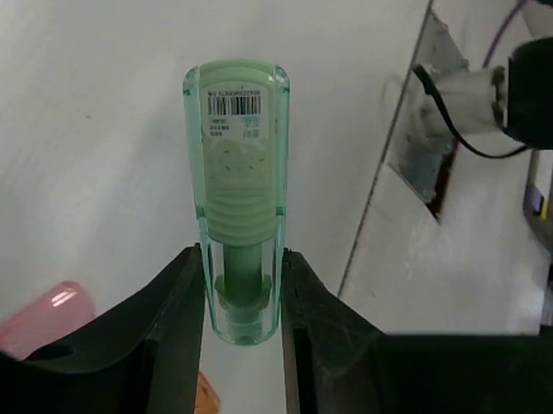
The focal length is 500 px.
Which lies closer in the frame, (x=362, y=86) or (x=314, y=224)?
(x=314, y=224)

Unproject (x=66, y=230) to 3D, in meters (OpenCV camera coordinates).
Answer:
(-0.115, 0.013, 0.266)

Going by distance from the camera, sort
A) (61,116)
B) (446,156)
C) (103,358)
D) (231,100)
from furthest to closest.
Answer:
1. (446,156)
2. (61,116)
3. (231,100)
4. (103,358)

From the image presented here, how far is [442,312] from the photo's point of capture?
22.28 inches

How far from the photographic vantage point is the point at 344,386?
45mm

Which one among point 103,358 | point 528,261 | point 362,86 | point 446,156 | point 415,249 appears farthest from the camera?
point 528,261

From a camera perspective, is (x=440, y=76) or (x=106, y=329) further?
(x=440, y=76)

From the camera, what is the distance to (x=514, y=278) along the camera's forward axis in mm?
727

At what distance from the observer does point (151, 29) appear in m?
0.305

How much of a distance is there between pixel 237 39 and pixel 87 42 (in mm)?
116

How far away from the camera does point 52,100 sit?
0.261 metres

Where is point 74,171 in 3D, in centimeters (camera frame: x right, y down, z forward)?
(-11.2, -2.0, 27.0)

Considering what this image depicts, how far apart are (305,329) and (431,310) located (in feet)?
1.633

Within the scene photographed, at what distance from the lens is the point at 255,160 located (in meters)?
0.129

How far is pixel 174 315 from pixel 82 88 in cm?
21.8

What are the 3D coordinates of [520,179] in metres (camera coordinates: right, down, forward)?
(0.367, -0.042, 0.749)

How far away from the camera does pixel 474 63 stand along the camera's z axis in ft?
2.083

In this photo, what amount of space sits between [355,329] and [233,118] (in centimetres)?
6.4

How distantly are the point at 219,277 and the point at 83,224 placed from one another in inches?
6.29

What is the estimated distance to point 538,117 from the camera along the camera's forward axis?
191 mm

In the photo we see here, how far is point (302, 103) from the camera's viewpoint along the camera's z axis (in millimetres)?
405

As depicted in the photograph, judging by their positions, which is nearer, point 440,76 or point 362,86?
point 362,86

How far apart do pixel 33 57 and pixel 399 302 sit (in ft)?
1.295
